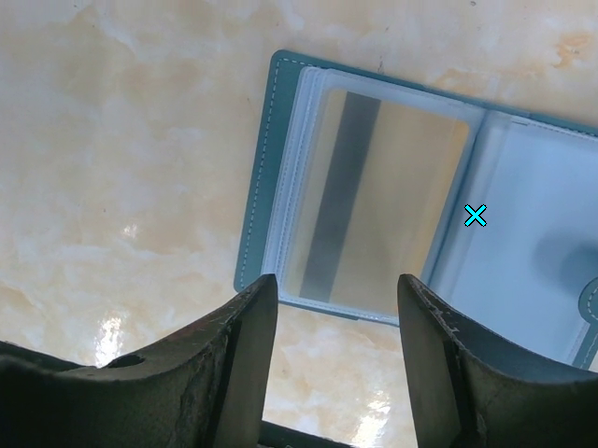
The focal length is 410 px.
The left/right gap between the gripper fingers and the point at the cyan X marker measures 0.056 metres to the right.
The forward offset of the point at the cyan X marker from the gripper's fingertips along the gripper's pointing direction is 0.030 metres.
